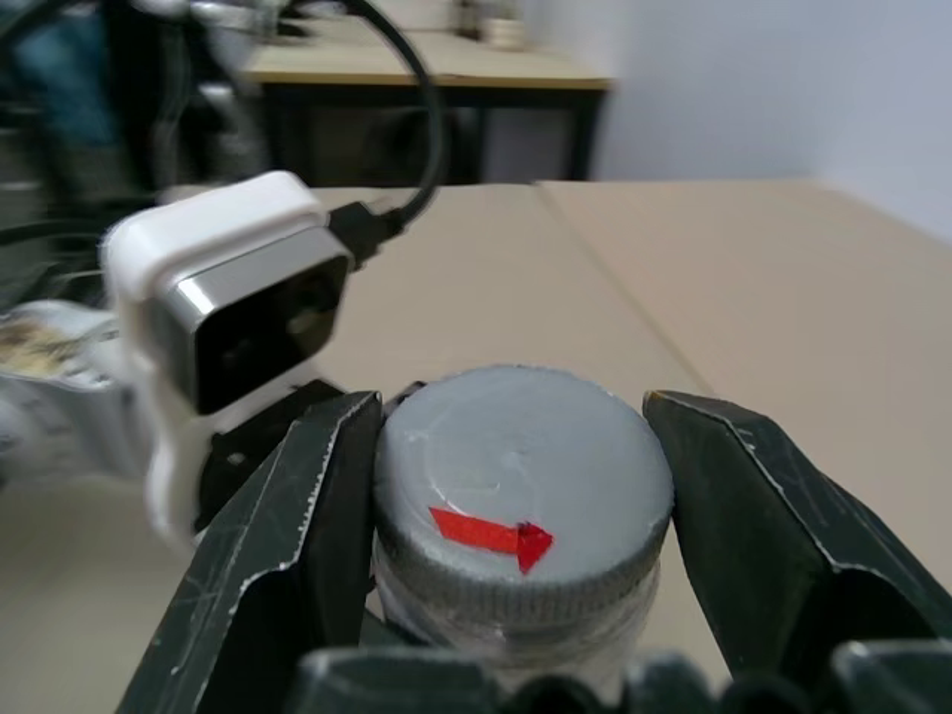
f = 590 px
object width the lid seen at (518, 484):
4 cm
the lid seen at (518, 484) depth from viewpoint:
8 cm
